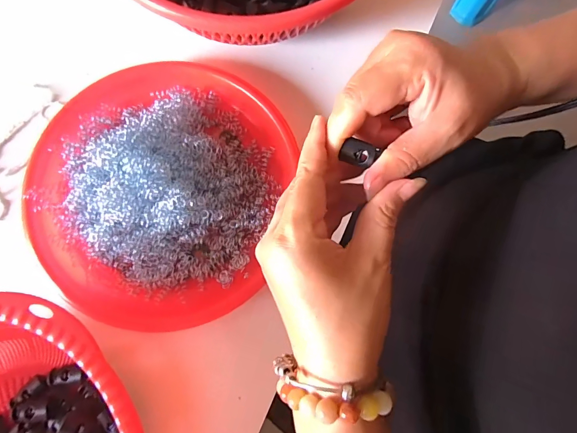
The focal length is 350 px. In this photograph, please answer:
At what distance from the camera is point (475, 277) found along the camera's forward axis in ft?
0.803

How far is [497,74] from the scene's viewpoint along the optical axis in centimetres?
20.1

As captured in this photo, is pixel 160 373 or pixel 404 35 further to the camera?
pixel 160 373

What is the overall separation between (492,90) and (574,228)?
3.31 inches

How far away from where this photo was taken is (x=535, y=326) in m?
0.171

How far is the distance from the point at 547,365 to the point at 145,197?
0.925 ft

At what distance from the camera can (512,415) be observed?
0.157 meters

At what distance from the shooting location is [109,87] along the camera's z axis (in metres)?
0.310

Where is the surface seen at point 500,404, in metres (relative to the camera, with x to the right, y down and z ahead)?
(0.096, 0.085, 0.165)

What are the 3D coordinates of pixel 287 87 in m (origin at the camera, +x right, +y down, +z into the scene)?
(-0.001, -0.127, 0.339)

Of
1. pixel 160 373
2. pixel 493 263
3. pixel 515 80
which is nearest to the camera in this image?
pixel 515 80

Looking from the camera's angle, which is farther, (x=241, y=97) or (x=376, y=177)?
(x=241, y=97)

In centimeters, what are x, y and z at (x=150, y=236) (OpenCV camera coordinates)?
(-11.4, 1.6, 28.7)

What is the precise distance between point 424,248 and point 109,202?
0.884 ft

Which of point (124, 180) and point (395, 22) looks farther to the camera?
point (395, 22)

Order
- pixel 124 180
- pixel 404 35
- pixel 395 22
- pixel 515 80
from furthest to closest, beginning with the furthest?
1. pixel 395 22
2. pixel 124 180
3. pixel 515 80
4. pixel 404 35

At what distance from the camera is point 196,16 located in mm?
243

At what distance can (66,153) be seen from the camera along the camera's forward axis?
292 millimetres

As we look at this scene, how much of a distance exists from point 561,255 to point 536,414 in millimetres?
76

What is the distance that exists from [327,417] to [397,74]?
17.1 cm

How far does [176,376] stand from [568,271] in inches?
10.24

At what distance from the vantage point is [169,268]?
0.285 metres

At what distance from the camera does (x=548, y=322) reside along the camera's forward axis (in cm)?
16.7
